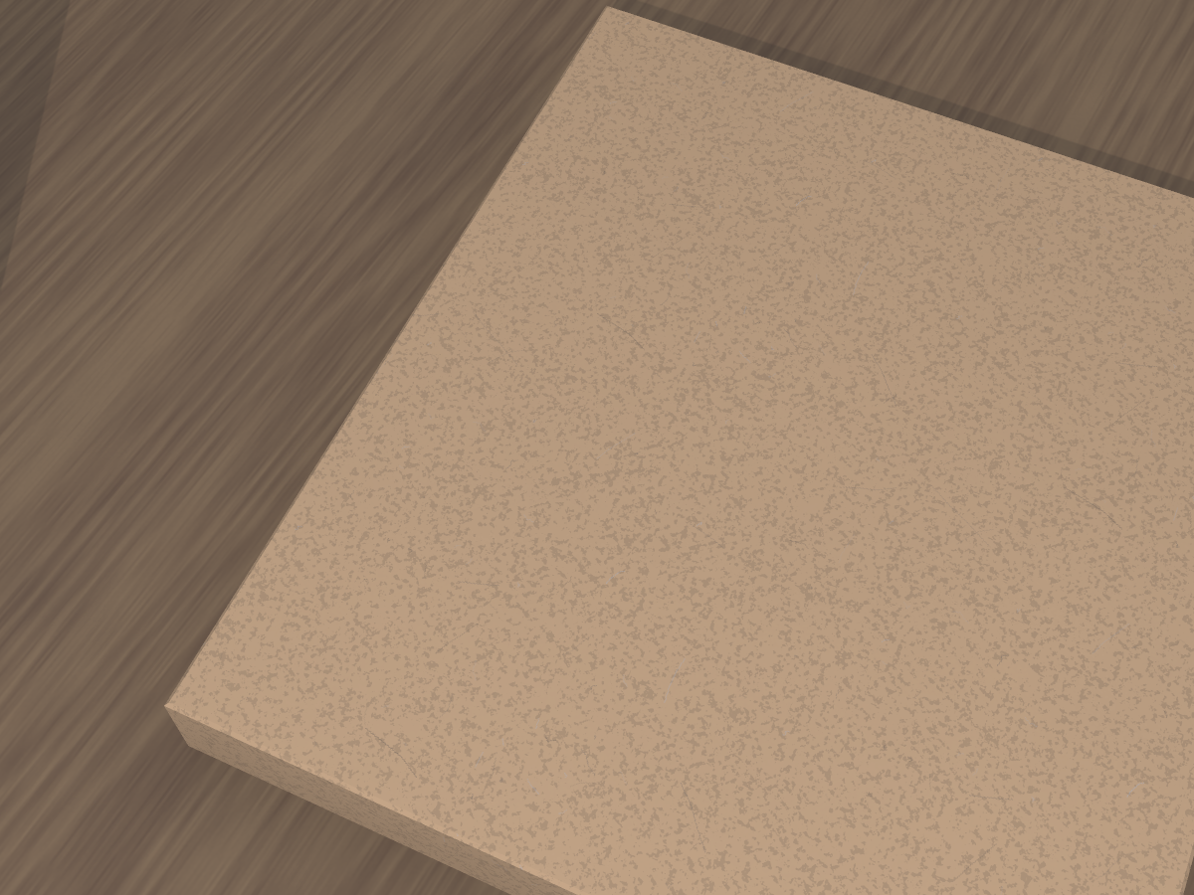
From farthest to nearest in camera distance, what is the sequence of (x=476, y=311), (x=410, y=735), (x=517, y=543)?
(x=476, y=311) → (x=517, y=543) → (x=410, y=735)

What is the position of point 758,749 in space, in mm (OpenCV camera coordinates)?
(31, 57, 307)

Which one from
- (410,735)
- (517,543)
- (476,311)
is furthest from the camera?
(476,311)

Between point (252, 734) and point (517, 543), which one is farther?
point (517, 543)

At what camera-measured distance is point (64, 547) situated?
0.35 metres

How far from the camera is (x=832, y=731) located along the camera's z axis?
0.31 metres

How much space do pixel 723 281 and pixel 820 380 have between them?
33 millimetres

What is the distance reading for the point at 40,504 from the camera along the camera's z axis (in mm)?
361

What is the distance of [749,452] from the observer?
341mm

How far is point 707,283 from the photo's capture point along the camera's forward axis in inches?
14.32

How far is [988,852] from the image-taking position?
29.7 cm

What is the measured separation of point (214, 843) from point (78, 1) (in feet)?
0.80

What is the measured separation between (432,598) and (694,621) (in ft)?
0.17

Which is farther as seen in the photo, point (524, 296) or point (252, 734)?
point (524, 296)

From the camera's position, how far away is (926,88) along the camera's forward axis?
42.6 cm

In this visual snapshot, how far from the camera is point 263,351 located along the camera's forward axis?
15.05 inches

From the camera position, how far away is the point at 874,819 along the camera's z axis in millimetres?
300

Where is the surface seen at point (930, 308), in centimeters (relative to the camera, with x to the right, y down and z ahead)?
(7.4, -3.1, 36.0)

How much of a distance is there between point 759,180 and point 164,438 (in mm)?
150

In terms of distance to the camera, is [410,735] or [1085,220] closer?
[410,735]

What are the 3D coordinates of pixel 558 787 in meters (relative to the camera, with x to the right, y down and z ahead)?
(-0.007, 0.064, 0.304)

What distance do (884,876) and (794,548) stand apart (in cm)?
6.8

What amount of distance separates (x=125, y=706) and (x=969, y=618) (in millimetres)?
174
